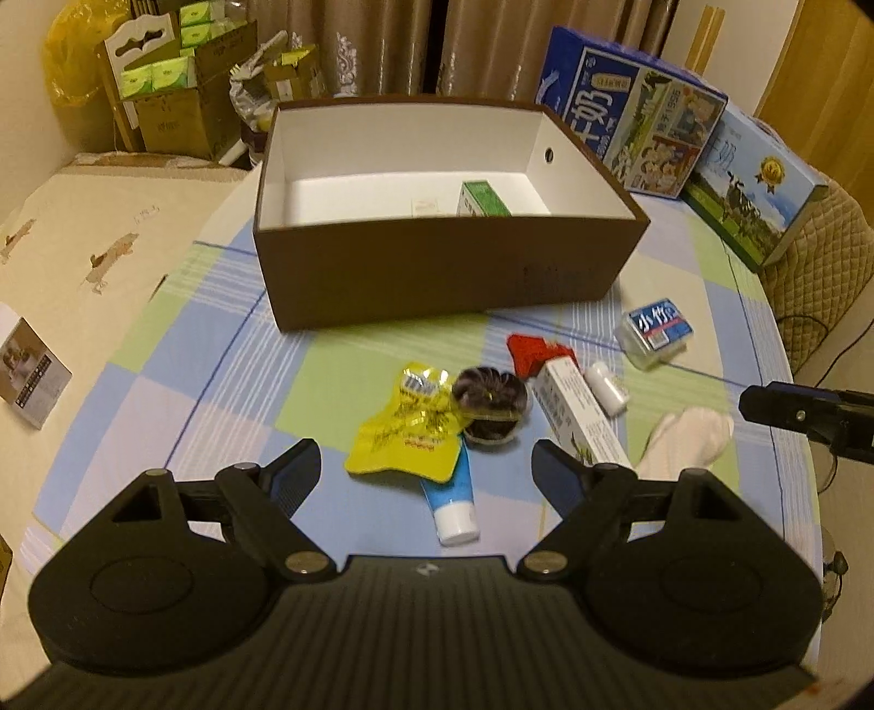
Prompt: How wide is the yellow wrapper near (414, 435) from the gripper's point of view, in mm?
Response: 68

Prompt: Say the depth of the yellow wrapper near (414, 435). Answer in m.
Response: 0.283

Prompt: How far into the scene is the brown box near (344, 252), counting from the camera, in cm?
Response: 29.3

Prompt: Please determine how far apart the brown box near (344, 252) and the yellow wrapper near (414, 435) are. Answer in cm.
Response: 14.2

